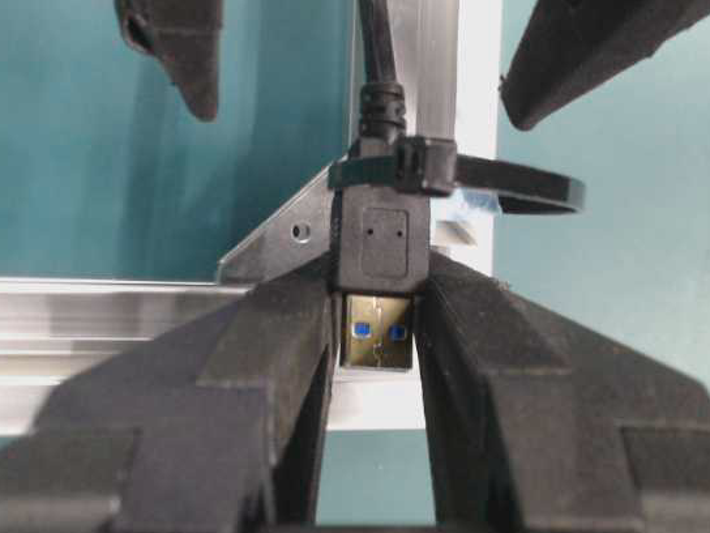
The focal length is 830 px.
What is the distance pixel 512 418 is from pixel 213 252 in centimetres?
12.5

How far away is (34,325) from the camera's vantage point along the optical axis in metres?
0.170

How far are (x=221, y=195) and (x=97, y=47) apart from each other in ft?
0.146

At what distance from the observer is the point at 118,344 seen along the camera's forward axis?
0.574 ft

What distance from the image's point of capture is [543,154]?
8.63 inches

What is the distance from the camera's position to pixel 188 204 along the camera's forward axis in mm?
197

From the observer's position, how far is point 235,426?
0.080 metres

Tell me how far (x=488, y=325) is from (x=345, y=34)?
121mm

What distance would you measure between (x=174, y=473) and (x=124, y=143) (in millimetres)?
135

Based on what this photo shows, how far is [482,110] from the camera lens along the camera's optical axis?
0.186m

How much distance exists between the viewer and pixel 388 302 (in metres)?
0.130

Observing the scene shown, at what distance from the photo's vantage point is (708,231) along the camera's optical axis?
23.1cm

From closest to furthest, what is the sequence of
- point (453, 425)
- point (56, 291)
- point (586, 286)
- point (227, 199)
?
point (453, 425), point (56, 291), point (227, 199), point (586, 286)

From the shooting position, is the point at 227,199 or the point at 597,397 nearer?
the point at 597,397

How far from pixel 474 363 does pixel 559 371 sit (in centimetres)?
1.0

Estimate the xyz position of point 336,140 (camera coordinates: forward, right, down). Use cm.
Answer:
(20.5, -0.5, -3.1)

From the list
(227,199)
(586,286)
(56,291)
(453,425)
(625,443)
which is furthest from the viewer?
(586,286)

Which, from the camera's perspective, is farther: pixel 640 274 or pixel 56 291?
pixel 640 274

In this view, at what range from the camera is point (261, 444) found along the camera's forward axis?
7.9 centimetres

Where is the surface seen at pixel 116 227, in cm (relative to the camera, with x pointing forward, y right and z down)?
(19.4, -5.6, -0.9)

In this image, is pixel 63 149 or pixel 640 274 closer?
pixel 63 149

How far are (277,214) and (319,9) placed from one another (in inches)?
2.19

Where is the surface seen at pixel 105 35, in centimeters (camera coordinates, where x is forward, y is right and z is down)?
(19.2, -5.8, -5.4)
